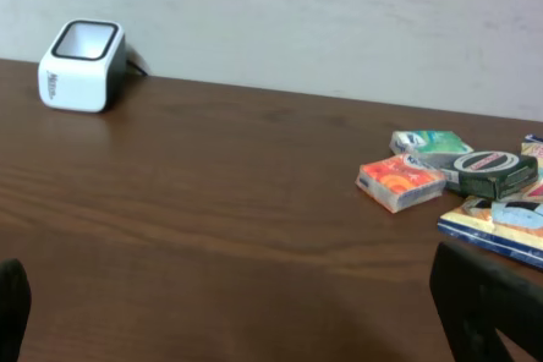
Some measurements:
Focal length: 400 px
Need the closer of the orange Kleenex tissue pack near (400,181) and the white barcode scanner near (82,67) to the camera.

orange Kleenex tissue pack

Planning a pinch grasp on the orange Kleenex tissue pack near (400,181): how wide is it, in millimetres?

75

For my lab report, what is the width of the white barcode scanner near (82,67), in millimetres?

110

